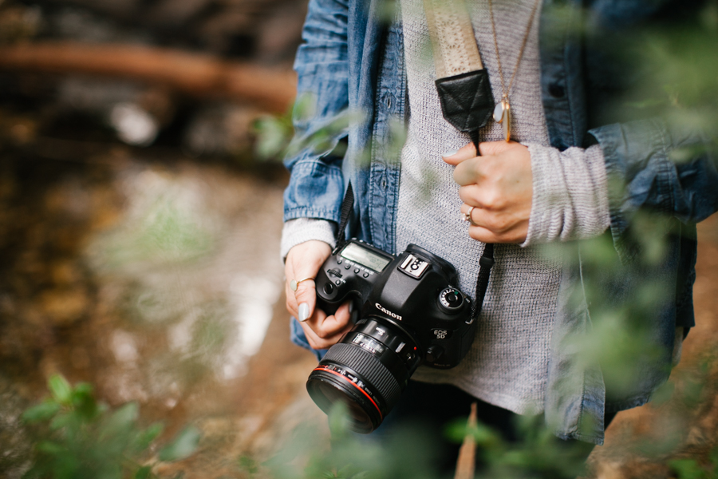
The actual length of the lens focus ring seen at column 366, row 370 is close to 8.1 centimeters.
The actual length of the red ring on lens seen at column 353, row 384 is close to 7.8 centimeters.
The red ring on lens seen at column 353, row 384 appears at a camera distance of 47.3 centimeters.
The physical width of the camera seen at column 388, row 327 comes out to 15.5 centimeters.
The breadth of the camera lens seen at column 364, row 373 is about 8.2 centimeters.
